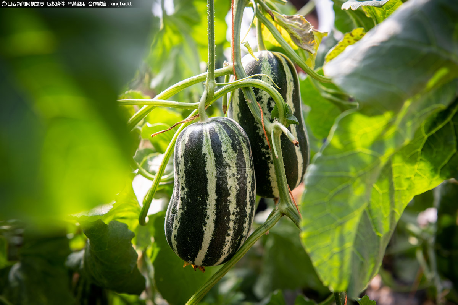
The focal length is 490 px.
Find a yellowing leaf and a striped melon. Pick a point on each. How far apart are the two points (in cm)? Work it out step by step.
Yellowing leaf: at (298, 30), depth: about 63.5 cm
Striped melon: at (210, 192), depth: about 51.9 cm
Gap in the image plane: about 22.7 cm
Depth gap = 63.5 - 51.9 = 11.6 cm
Total distance = sqrt(gap in the image plane^2 + depth gap^2) = sqrt(22.7^2 + 11.6^2) = 25.5 cm
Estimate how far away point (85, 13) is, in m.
0.339
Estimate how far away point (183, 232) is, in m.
0.535
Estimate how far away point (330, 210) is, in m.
0.447
